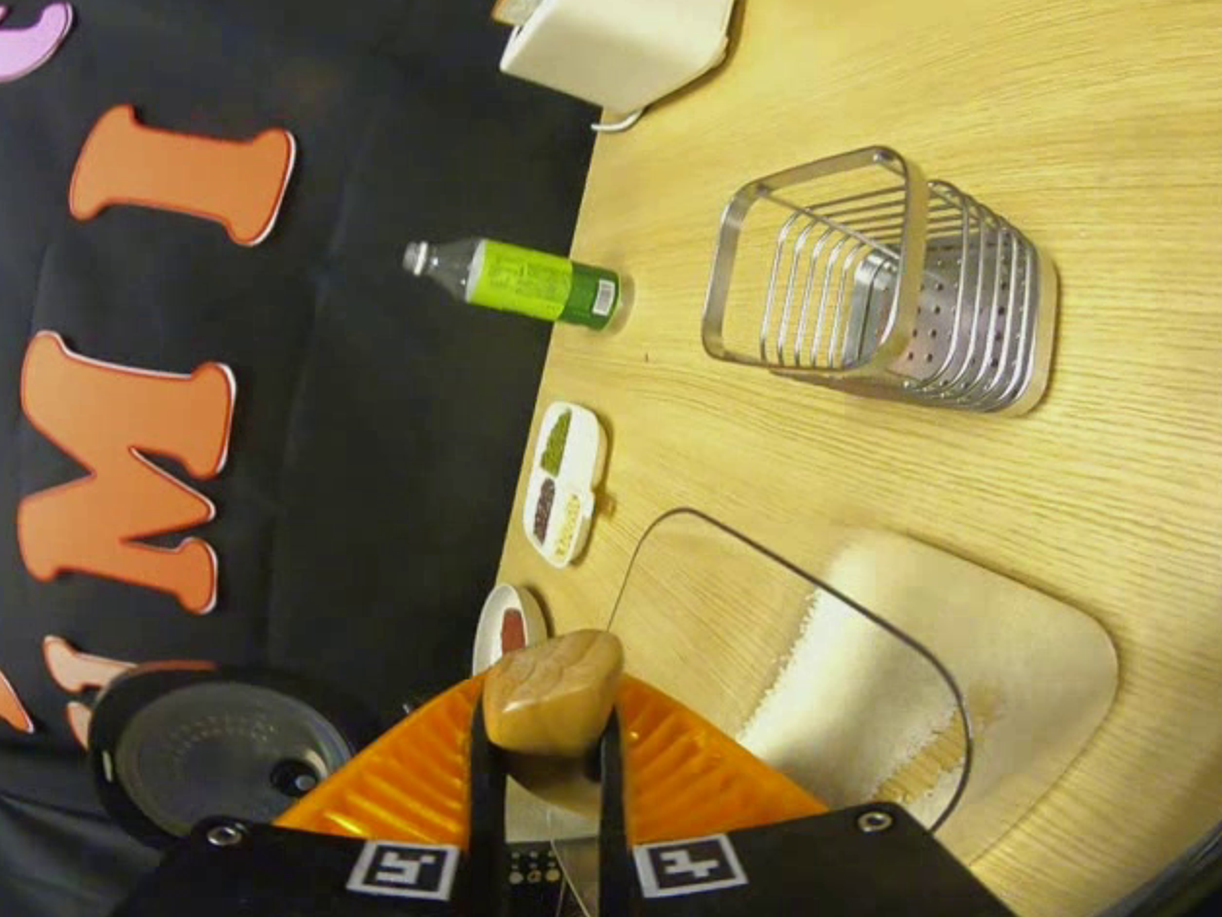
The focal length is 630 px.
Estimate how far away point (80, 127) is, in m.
0.58
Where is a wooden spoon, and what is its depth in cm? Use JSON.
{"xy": [549, 697], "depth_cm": 10.4}
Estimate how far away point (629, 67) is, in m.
0.47
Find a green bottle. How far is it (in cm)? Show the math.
Position in the image: (518, 277)
Opposite edges: (405, 253), (616, 306)
Size in the image = sqrt((616 - 405)**2 + (306 - 253)**2) = 218 px
Real size ~ 19.6 cm
Distance from the camera = focal length * real size / size in the image = 630 * 19.6 / 218 = 56.6 cm
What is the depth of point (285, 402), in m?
0.74
